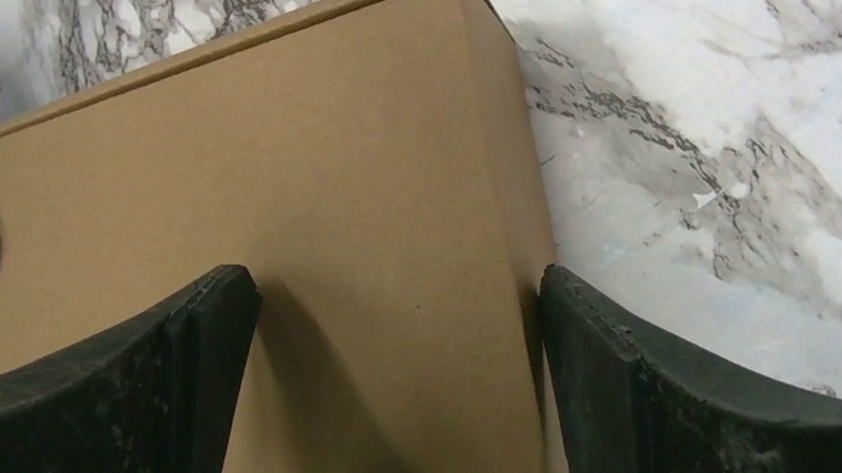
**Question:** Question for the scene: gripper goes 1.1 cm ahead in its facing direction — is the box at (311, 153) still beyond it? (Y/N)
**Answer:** Y

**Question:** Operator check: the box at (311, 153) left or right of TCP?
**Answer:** Left

